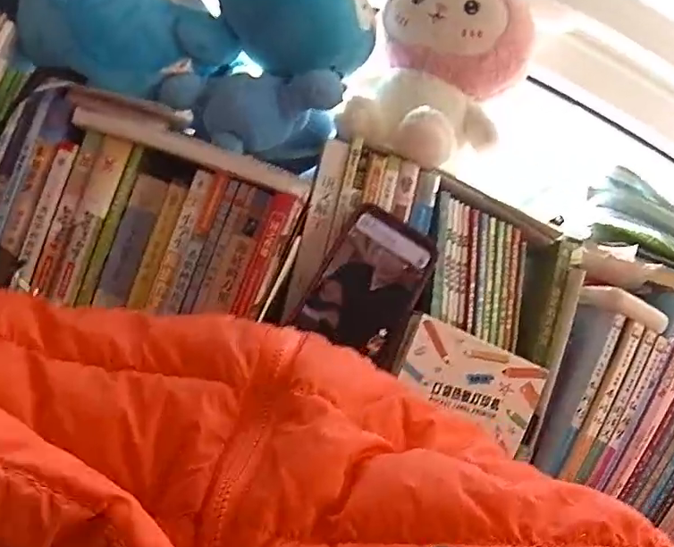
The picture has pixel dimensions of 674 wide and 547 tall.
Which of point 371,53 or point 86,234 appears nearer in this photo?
point 86,234

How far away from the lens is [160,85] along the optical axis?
1.788 ft

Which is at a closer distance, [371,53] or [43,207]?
[43,207]

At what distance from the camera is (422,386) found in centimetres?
50.4

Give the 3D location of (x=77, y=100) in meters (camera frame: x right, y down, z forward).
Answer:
(-0.207, -0.150, 0.519)

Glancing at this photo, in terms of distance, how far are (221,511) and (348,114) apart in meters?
0.442

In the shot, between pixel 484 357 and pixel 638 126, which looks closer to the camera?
pixel 484 357

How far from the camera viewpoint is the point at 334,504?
0.205 m

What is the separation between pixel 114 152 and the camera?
1.721 feet

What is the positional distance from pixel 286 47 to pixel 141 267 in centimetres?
22.0

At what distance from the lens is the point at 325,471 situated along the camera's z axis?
21.1cm

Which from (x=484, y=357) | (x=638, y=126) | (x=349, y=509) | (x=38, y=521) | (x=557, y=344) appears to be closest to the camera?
(x=38, y=521)

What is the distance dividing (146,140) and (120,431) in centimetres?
34.7

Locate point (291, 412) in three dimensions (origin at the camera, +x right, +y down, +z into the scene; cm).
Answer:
(-1.6, 4.8, 23.2)

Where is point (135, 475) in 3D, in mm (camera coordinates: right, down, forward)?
(-68, 68, 213)

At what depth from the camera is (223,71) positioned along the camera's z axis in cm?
56.7

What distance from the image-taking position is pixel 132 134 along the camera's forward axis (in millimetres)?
518

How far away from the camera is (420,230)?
580 mm

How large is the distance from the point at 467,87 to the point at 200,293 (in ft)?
1.026

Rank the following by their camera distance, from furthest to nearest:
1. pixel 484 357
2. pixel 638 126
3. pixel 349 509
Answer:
pixel 638 126
pixel 484 357
pixel 349 509

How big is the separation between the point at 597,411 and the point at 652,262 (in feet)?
0.519

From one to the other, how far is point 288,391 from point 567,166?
0.570 metres

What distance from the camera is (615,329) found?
0.545m
